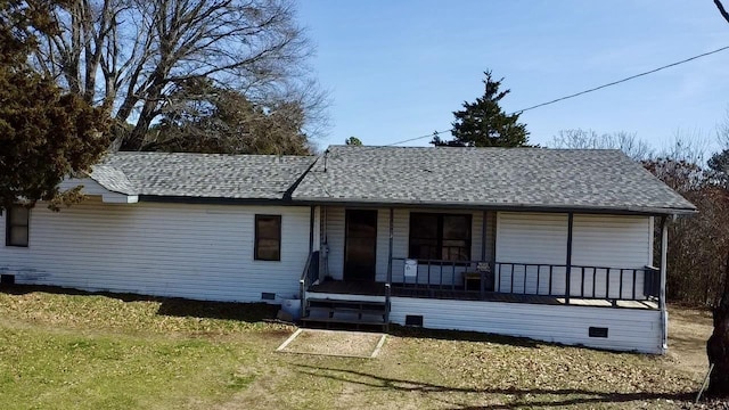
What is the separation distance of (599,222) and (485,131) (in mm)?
28399

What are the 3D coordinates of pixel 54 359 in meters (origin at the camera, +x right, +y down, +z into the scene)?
(-5.21, 2.59, 9.36)

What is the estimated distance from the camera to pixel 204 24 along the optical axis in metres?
31.4

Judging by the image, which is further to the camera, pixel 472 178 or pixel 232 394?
pixel 472 178

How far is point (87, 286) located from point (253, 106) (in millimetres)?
17596

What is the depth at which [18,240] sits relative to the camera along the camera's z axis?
1612cm

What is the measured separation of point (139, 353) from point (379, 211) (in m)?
7.68

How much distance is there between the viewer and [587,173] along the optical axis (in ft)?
51.0

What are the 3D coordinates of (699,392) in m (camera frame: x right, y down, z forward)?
(5.14, 2.87, 8.54)

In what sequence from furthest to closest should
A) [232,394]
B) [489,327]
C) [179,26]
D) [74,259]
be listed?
1. [179,26]
2. [74,259]
3. [489,327]
4. [232,394]

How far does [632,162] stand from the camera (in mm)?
16391

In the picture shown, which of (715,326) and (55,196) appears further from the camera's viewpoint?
(55,196)

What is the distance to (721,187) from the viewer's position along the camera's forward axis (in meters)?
22.4

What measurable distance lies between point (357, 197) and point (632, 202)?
21.4 feet

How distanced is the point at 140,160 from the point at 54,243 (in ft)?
12.0

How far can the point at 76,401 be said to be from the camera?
291 inches

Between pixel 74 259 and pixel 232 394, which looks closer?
pixel 232 394

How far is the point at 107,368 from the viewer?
902 centimetres

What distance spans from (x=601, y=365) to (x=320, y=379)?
5802mm

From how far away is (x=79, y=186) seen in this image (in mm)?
13812

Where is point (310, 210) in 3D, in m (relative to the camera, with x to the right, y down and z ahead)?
(-1.44, 0.14, 14.82)

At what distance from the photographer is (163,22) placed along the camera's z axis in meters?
30.0

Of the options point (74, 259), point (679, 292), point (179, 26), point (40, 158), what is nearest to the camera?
point (40, 158)
